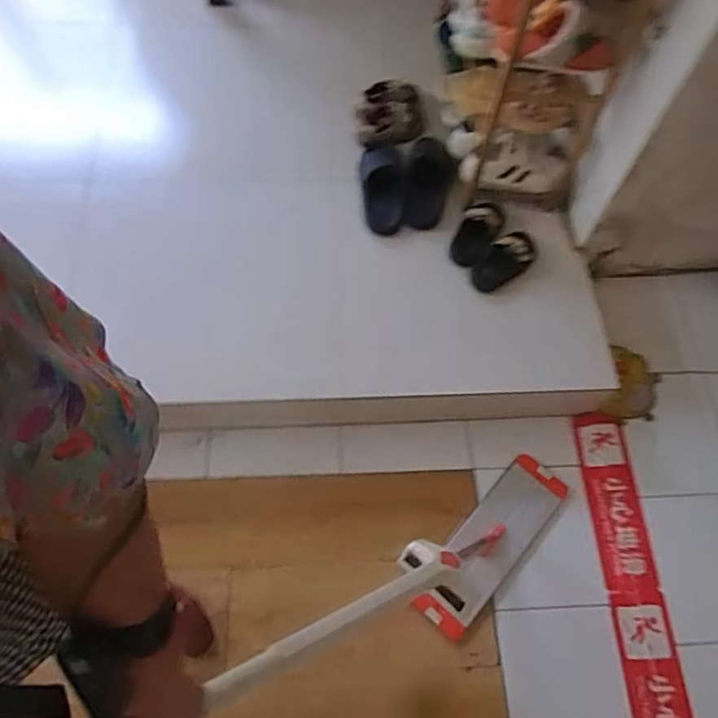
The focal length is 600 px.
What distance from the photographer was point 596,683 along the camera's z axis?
3.841 ft

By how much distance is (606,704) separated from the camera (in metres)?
1.154

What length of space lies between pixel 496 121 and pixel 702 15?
0.419 meters

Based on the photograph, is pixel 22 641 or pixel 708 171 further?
pixel 708 171

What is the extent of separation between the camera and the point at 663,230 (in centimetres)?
136.4

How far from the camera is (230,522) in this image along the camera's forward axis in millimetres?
1260

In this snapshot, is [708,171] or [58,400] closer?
[58,400]

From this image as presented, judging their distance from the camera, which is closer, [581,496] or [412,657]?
[412,657]

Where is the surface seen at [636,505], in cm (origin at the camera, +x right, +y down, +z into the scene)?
(61.0, 32.1, 132.2)

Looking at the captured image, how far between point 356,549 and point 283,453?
263 mm

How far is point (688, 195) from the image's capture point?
1.295 meters

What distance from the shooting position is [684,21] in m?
1.081

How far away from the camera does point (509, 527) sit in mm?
1255

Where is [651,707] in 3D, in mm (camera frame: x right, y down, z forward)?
(557, 664, 1144)

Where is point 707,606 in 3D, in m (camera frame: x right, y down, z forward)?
(0.729, 0.516, 1.256)

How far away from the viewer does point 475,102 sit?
4.668ft

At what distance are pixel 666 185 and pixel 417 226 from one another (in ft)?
1.800

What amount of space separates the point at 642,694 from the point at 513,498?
0.429m

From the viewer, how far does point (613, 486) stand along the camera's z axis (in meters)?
1.335

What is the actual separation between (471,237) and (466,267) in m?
0.072

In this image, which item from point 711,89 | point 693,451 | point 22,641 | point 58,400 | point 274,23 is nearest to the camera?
point 58,400

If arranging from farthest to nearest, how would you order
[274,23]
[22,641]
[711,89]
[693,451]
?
1. [274,23]
2. [693,451]
3. [711,89]
4. [22,641]

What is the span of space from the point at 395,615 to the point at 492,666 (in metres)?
0.208
